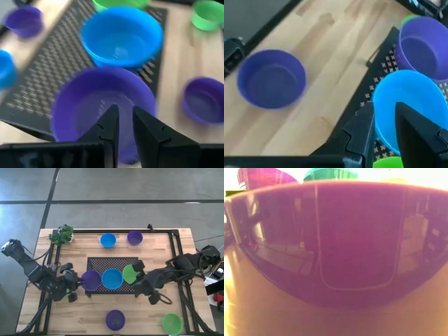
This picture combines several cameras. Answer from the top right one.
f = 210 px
What's the camera depth reading for the surface at x=440, y=48? Answer: That's 14.1 in.
between the surface at x=380, y=165 and the surface at x=331, y=91 which is further from camera Answer: Probably the surface at x=331, y=91.
What distance is the surface at x=333, y=97 from the camera at? Answer: The camera is 18.3 in from the surface at x=333, y=97.
The surface at x=334, y=88: less than 40 in from camera? Write 1 for yes and 0 for no. Answer: 1
What's the depth to the surface at x=399, y=75? Answer: About 11.4 in from the camera.
How distant is the surface at x=248, y=137 from the surface at x=331, y=91? Answer: Estimated: 7.0 in.
Can you tell how far the surface at x=248, y=137 is from the camera? Answer: It's about 16.0 in away.
Please compute the straight-line distance between the surface at x=380, y=165 and the surface at x=440, y=48. Answer: That's roughly 9.4 in.
